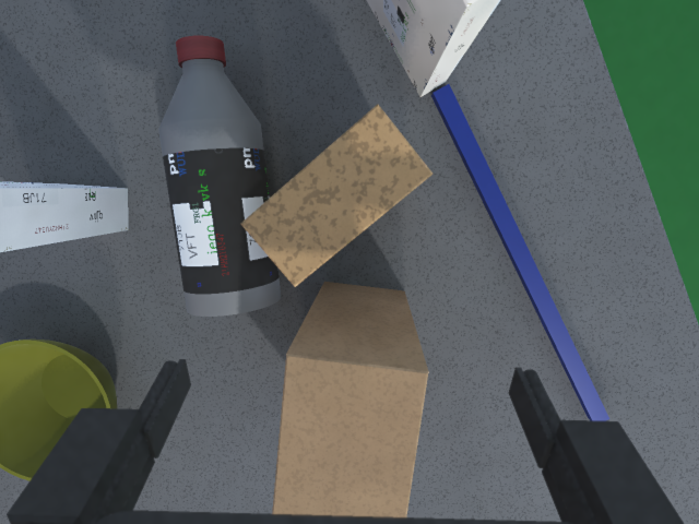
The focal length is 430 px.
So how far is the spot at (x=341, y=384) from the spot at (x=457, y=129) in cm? 20.2 cm
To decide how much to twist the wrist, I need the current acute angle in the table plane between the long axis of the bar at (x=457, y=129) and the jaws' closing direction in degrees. 61°
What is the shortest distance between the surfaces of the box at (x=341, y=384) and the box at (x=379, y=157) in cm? 2.8 cm
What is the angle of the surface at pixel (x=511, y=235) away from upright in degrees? 90°
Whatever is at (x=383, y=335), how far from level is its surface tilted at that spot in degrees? 90°
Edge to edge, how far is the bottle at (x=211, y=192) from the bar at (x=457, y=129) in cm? 12.1 cm
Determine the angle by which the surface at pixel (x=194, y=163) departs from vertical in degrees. 87°
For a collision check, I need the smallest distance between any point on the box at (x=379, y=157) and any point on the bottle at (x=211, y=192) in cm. 1.2 cm
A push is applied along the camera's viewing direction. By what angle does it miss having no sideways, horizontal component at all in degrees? 10°
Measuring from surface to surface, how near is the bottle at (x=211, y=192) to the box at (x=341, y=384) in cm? 2.7 cm
